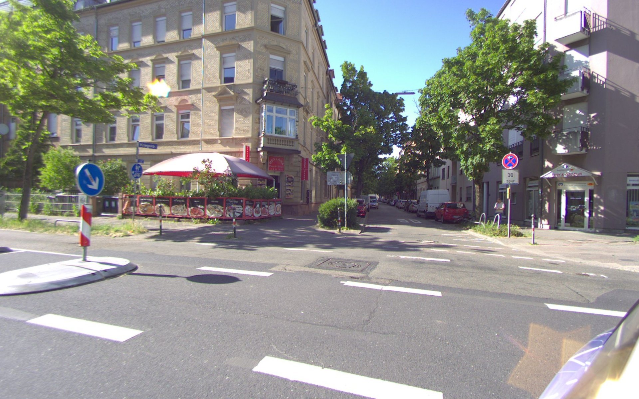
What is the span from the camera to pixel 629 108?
15.5m

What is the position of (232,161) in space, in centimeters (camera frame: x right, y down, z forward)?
(-467, -186, 1874)

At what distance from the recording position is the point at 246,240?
10.9m

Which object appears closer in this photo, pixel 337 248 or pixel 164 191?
pixel 337 248

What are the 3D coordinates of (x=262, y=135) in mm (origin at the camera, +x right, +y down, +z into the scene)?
(-3490, -3834, 21714)

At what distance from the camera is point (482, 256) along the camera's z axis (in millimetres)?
8338

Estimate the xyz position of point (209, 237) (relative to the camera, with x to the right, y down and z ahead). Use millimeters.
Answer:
(-3556, 1358, 11114)

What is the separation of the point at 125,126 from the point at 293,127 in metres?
13.6

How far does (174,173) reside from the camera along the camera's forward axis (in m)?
20.4

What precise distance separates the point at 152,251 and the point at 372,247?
594 cm

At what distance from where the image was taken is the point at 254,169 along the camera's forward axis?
20113mm

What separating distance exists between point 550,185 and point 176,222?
19.6m

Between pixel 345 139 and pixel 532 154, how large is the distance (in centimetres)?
1125

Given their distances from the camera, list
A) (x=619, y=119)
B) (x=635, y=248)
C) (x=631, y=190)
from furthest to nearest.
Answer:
(x=631, y=190) > (x=619, y=119) > (x=635, y=248)

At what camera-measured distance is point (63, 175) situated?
21516 mm

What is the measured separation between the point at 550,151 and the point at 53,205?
28.9 meters

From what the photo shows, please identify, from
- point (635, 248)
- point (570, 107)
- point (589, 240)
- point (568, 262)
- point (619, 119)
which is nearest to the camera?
point (568, 262)

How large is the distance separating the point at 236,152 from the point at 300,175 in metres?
4.81

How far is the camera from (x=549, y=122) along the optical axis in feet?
50.6

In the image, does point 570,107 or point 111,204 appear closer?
point 570,107

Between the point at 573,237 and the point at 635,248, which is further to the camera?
the point at 573,237

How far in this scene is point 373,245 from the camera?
10065 mm

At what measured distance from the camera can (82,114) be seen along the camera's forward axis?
43.7 feet
